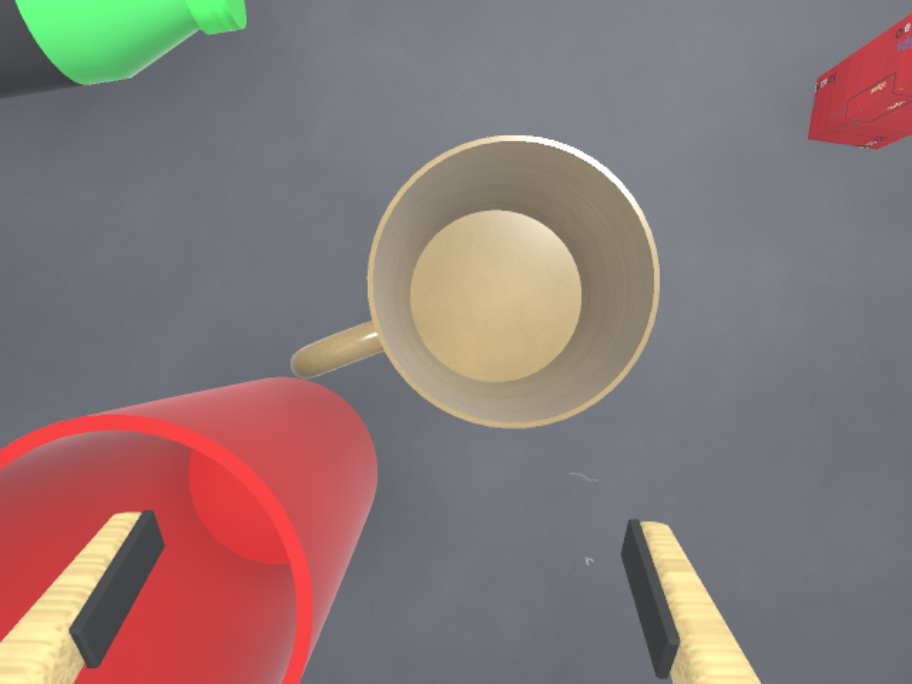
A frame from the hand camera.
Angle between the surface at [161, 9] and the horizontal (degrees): 53
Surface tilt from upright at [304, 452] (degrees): 1
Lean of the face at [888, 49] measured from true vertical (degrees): 0
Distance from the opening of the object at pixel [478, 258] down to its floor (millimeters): 69
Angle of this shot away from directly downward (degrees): 1
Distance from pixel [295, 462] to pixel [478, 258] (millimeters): 119
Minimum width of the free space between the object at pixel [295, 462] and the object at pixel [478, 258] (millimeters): 7
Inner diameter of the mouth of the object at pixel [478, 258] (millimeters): 79
